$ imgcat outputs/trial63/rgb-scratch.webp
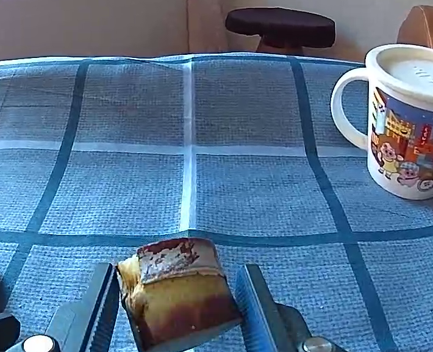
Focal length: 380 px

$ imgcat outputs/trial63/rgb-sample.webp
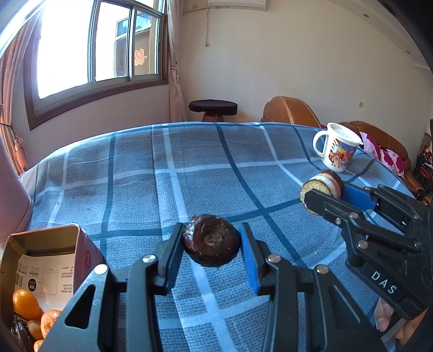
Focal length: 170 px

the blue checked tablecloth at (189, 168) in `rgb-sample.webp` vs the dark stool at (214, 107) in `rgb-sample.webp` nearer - The blue checked tablecloth.
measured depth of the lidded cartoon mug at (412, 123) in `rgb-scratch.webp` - 23 centimetres.
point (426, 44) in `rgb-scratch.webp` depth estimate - 102 centimetres.
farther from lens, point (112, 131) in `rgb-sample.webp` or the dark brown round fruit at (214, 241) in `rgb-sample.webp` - Point (112, 131) in `rgb-sample.webp`.
